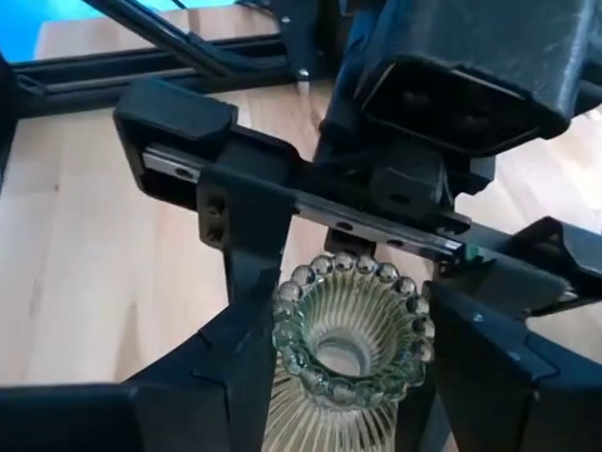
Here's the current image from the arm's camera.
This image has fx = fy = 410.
Relative to the camera, the spot at x=217, y=225 sits at a depth of 136 mm.
Between the spot at x=531, y=337 and the spot at x=95, y=280, the nearer to the camera turns out to be the spot at x=531, y=337.
The spot at x=16, y=317 lies at roughly 329 mm from the camera.
The estimated depth of the spot at x=473, y=416 from the camera is 76 mm.
Looking through the camera, the spot at x=141, y=365 is about 304 mm away.
In camera coordinates, the spot at x=507, y=199 has a depth of 388 mm.
The direct distance between the spot at x=141, y=365 and the spot at x=95, y=280 works out to 89 mm.
The direct distance between the spot at x=531, y=337 and the spot at x=16, y=317 works out to 374 mm.
